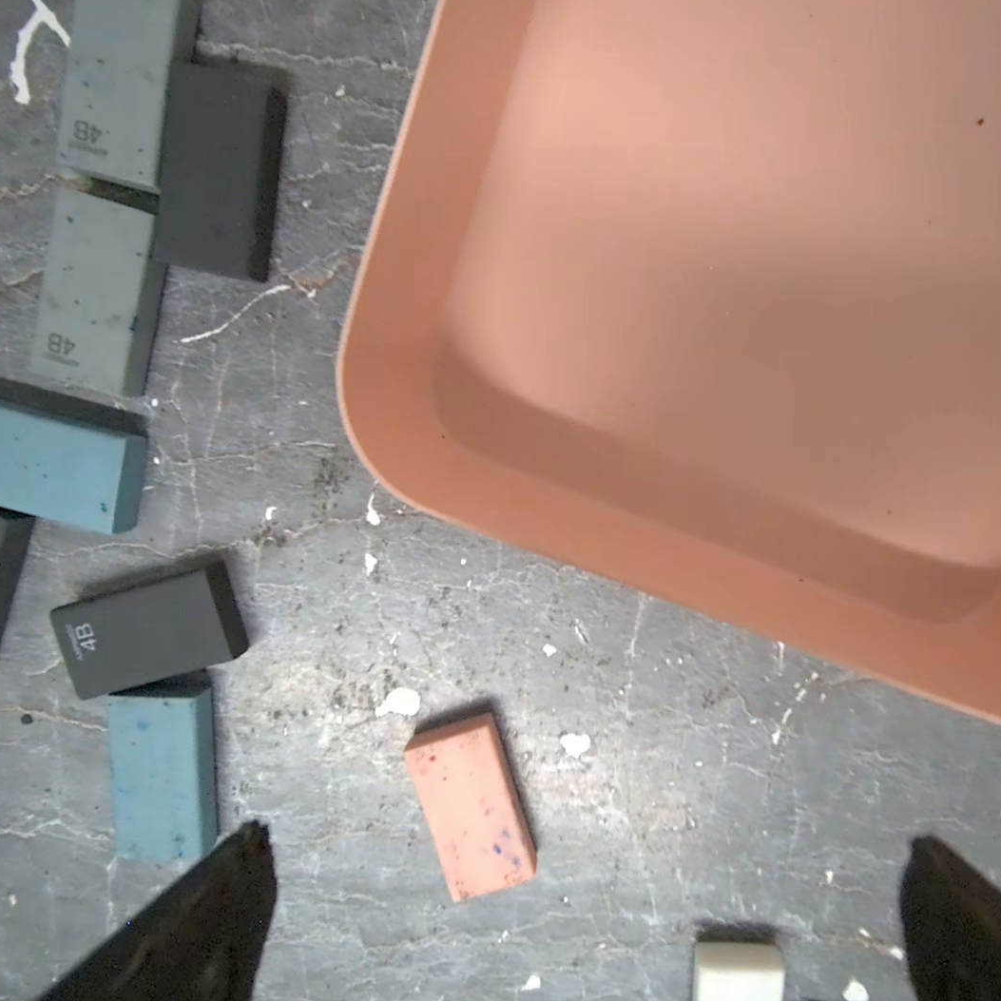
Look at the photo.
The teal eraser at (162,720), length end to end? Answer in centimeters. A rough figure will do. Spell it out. Five centimetres
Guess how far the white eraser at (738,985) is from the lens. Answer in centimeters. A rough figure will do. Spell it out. Eighteen centimetres
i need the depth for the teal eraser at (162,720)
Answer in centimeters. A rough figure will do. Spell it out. Seventeen centimetres
